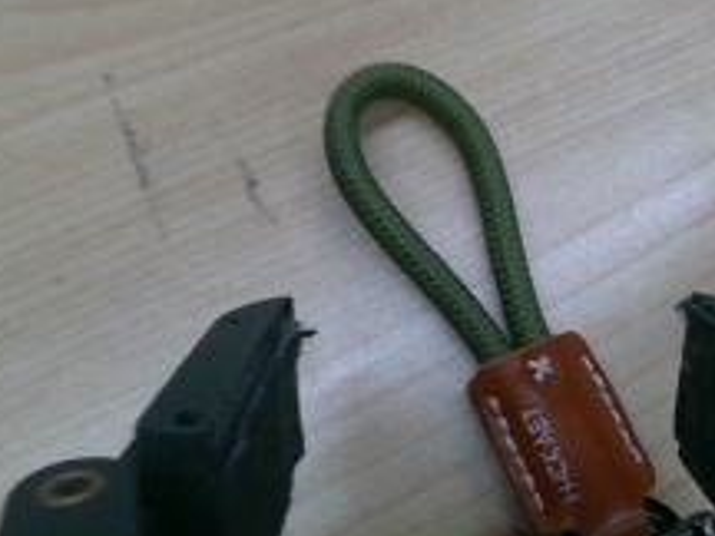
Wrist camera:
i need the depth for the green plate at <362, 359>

This photo doesn't show any green plate.

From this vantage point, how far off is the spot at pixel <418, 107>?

about 0.156 meters

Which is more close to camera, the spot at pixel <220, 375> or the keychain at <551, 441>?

the spot at pixel <220, 375>

